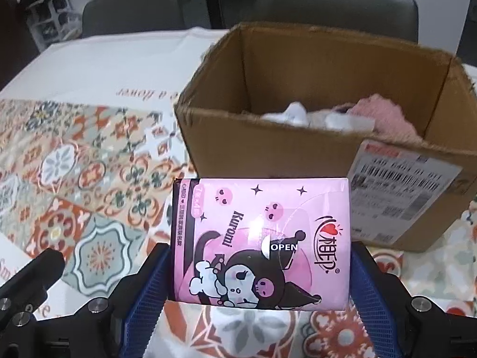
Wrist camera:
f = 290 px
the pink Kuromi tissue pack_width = 0.048 m
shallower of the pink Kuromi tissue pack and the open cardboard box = the pink Kuromi tissue pack
